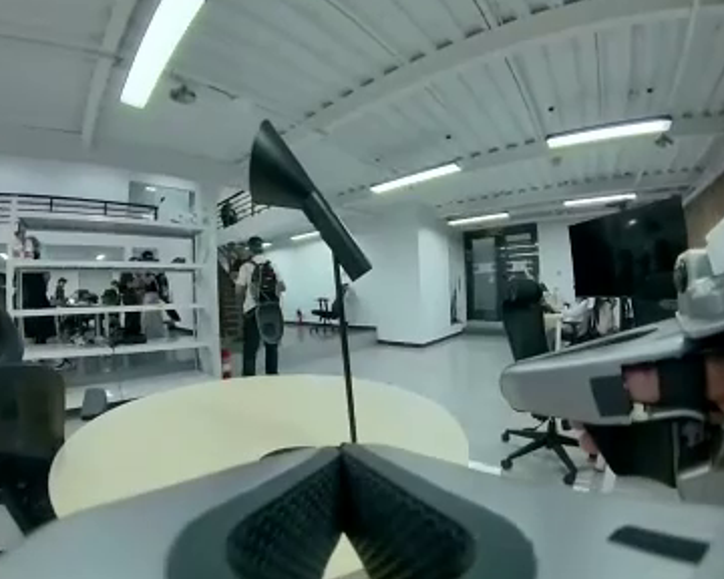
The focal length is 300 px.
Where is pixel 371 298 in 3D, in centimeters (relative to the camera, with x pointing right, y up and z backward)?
(19.2, -19.1, -641.1)

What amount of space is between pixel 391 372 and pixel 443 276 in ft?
9.24

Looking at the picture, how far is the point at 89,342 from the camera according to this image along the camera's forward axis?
236.1 centimetres

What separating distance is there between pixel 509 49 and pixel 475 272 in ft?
15.25

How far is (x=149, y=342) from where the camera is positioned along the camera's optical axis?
2831 mm

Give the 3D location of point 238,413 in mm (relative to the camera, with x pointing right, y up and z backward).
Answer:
(-362, -367, -816)

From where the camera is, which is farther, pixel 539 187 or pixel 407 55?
pixel 539 187

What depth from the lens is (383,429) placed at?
28.80 inches

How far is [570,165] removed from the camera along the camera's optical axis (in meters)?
4.17

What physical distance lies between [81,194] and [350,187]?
6.84 meters

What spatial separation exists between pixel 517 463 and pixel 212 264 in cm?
363.6

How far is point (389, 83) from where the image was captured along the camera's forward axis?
7.644 ft

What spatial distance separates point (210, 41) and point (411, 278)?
4897mm

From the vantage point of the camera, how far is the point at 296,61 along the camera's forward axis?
6.906ft

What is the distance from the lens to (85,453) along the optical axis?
472mm

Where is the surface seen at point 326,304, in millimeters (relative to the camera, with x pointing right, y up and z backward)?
(-772, -333, -6645)

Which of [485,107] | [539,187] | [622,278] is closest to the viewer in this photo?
[622,278]

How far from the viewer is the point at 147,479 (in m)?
0.44

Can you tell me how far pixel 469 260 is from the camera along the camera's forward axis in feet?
20.05

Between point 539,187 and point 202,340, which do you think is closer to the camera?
point 202,340

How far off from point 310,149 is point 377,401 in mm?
3566

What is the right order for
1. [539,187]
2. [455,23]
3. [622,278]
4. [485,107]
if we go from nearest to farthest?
1. [455,23]
2. [622,278]
3. [485,107]
4. [539,187]

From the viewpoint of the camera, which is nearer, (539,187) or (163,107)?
(163,107)
